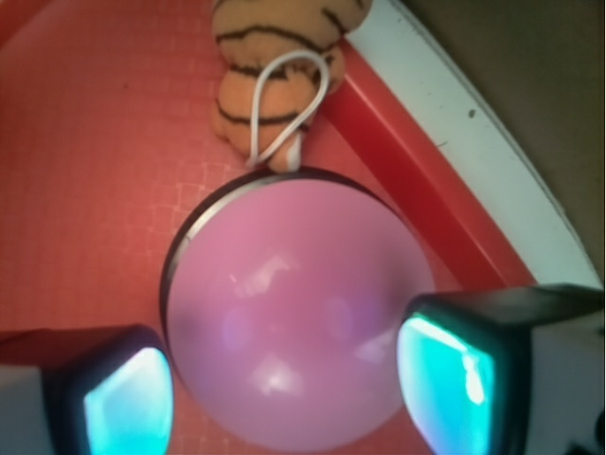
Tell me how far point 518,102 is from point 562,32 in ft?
0.112

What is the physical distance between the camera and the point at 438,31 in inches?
4.78

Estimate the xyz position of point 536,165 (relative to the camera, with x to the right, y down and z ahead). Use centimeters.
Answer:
(10.8, -2.9, 12.8)

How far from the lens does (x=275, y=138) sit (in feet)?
0.282

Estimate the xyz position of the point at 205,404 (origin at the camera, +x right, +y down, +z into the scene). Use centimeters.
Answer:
(-2.0, 4.3, 7.6)

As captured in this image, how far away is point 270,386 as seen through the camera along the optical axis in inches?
2.98

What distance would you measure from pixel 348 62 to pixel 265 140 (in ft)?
0.139

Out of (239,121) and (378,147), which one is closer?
(239,121)

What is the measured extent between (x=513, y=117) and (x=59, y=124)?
0.583 feet

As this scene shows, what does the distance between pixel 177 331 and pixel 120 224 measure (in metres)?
0.054

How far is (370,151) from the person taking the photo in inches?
4.40

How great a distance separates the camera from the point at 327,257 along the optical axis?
3.07 inches

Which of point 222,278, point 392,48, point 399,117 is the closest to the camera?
point 222,278

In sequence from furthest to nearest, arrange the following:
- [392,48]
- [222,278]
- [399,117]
1. [392,48]
2. [399,117]
3. [222,278]

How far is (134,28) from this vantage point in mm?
112

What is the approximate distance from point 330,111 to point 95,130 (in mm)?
86

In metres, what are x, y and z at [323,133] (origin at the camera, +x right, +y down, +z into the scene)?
(0.013, -0.037, 0.117)

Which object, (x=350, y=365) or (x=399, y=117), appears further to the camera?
(x=399, y=117)

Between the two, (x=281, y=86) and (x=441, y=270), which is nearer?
(x=281, y=86)

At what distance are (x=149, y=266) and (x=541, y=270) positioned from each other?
16.2cm

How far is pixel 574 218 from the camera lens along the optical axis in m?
0.128

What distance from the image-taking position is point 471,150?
0.419 ft

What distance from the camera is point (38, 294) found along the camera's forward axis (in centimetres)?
10.7
